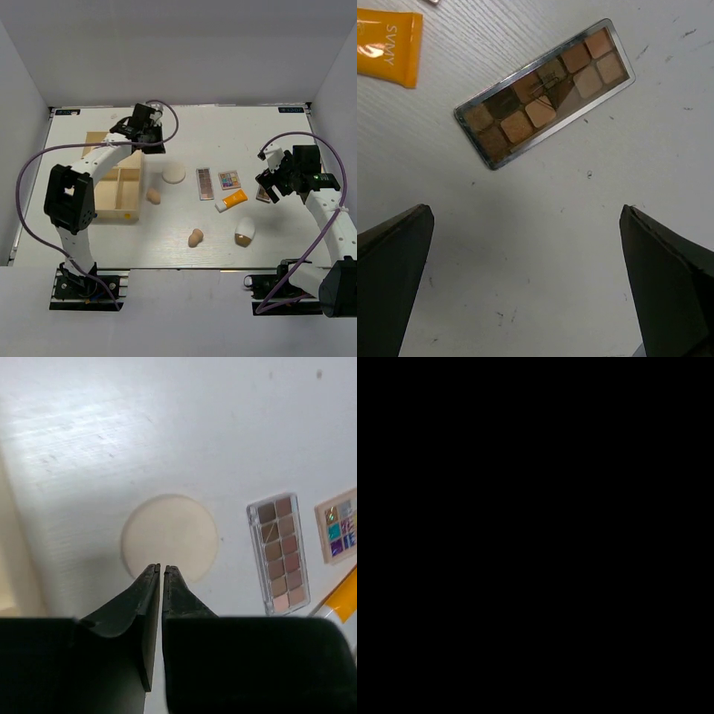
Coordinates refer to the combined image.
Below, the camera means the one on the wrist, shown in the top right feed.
[request] What's the 3D distance the brown palette at (545,96) to the point at (405,148) in cm? Just the number.
[reply] 10.5
[request] how far away is the point at (434,284) from the camera in this shot
[cm] Just the number.
[reply] 27.8
[request] Depth comparison between the point at (434,339) and the point at (405,148): which is farther?
[reply] point at (434,339)
[request] Relative to the camera, is the brown palette at (545,96) farther off than the point at (709,204)?
[reply] No.
[request] Determine the distance from the point at (434,284) to the point at (585,257). [cm] Just the number.
[reply] 12.7
[request] What's the depth to the point at (703,94) in cm? Just the number.
[reply] 29.7
[request] Say how far the point at (602,274) is from the point at (703,94). [cm] Just the number.
[reply] 17.9
[request] How far into the scene is the point at (585,257), counting from the camera in cm? Just the number.
[reply] 30.8
